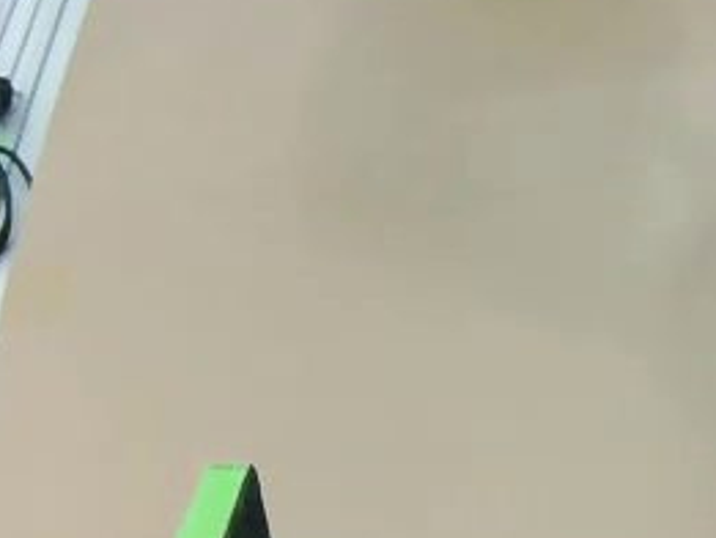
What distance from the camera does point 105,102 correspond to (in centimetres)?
69.0

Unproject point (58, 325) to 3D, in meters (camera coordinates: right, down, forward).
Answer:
(-0.184, 0.036, 0.598)

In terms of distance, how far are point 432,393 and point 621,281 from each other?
12.8 cm

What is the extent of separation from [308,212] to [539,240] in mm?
142

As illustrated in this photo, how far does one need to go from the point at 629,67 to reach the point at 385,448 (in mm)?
308

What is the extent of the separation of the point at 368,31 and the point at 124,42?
184 millimetres

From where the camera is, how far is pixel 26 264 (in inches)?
24.58

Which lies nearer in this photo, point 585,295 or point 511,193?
point 585,295

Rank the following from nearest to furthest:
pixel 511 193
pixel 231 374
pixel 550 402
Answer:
1. pixel 550 402
2. pixel 231 374
3. pixel 511 193

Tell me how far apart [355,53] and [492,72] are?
0.320 feet

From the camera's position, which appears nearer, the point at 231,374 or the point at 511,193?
the point at 231,374

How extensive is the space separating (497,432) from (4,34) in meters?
0.677

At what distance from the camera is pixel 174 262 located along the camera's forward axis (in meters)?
0.612

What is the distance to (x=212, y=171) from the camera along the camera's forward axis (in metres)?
0.645

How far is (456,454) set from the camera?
1.711 ft

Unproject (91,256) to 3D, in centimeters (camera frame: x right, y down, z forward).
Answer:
(-16.9, -0.6, 62.2)

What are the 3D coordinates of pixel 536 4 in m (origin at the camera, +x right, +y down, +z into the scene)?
(0.125, -0.189, 0.690)

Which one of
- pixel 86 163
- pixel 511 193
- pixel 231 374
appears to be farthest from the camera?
pixel 86 163

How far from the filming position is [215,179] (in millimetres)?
641

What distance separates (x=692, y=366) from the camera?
1.728ft

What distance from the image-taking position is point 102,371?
22.73 inches

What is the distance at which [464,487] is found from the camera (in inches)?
20.14

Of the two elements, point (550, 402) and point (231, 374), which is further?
point (231, 374)
